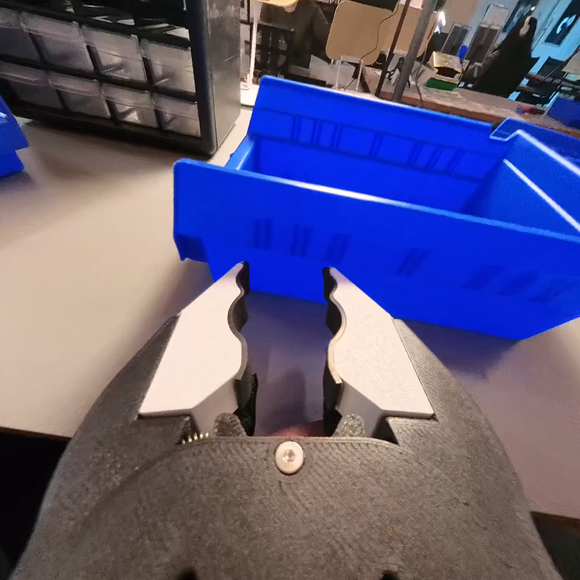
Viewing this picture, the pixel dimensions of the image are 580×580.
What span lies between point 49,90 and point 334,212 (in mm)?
413

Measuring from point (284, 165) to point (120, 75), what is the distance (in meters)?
0.213

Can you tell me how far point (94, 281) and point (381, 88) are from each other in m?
1.857

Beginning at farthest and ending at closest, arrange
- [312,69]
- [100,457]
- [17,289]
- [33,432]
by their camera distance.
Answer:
[312,69] → [17,289] → [33,432] → [100,457]

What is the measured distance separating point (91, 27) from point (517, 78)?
14.129 ft

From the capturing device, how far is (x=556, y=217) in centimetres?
19.4

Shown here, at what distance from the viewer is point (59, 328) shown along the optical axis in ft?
0.518

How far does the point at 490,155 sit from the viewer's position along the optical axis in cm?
26.9

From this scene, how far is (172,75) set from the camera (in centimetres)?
27.6

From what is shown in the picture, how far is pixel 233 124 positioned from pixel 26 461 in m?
0.448

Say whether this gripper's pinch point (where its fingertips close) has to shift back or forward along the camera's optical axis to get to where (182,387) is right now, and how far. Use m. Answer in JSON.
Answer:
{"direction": "back", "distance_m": 0.085}

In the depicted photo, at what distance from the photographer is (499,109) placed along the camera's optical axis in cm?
157.0

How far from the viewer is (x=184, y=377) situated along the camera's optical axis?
7.0 cm

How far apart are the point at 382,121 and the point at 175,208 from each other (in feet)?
0.801

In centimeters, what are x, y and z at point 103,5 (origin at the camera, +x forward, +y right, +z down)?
(24.5, -18.8, -28.7)

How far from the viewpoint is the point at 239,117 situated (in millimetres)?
453

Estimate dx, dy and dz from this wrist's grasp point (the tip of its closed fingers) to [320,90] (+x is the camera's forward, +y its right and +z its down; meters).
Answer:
(0.094, 0.033, -0.188)

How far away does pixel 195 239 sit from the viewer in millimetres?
156

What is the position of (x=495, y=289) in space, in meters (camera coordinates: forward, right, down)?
(0.159, 0.134, 0.000)

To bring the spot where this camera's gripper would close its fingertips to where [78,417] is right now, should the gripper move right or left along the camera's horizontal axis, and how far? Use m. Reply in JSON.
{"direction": "left", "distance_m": 0.111}

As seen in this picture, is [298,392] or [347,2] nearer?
[298,392]

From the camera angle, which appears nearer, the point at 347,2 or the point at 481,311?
the point at 481,311

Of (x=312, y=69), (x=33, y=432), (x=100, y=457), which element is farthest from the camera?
(x=312, y=69)

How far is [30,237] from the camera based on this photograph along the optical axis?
20.1 centimetres

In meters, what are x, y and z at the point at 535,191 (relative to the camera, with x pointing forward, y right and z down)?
(0.218, 0.220, -0.088)

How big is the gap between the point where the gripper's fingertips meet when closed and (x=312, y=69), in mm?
2137
